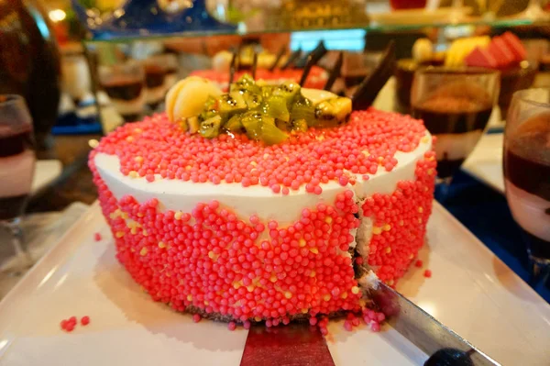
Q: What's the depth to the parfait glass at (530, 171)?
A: 14.1 inches
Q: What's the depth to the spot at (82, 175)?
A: 22.9 inches
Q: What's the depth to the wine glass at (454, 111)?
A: 18.4 inches
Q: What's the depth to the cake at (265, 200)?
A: 12.8 inches
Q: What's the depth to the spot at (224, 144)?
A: 14.8 inches
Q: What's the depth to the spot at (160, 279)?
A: 14.6 inches
